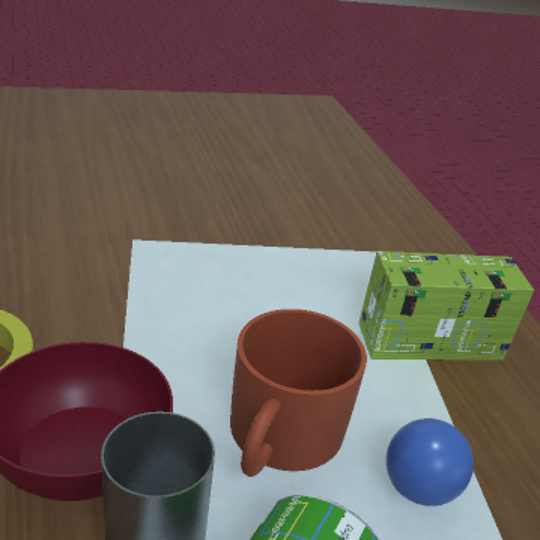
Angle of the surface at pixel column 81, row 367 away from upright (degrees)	17
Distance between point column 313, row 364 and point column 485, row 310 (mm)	153
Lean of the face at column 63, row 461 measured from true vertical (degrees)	90
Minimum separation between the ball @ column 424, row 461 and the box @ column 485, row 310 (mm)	104
